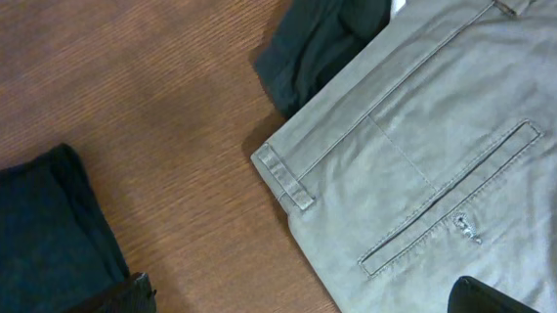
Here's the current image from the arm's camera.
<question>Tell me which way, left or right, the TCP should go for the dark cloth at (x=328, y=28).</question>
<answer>Right</answer>
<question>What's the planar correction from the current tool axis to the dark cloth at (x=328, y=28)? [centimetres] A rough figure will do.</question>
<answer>Right by 2 centimetres and up by 7 centimetres</answer>
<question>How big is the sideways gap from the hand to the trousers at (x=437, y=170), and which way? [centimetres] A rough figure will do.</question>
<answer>Right by 9 centimetres</answer>
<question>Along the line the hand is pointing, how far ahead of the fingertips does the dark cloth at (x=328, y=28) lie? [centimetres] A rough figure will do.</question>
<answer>Roughly 18 centimetres</answer>
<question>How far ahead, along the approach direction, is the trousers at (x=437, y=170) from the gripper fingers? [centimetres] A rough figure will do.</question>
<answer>Roughly 12 centimetres</answer>
